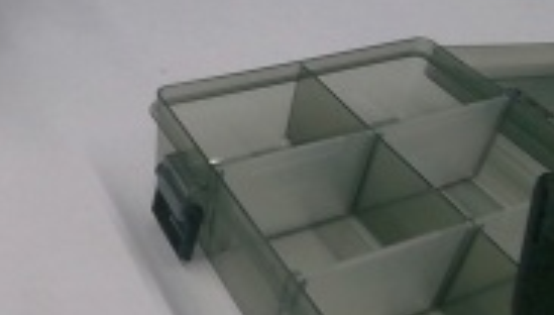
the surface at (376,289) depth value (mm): 208
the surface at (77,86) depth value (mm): 307
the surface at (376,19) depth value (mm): 410
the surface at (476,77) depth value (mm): 287
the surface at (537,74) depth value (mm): 348
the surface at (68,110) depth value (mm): 292
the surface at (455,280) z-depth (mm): 225
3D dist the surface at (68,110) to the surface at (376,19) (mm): 202
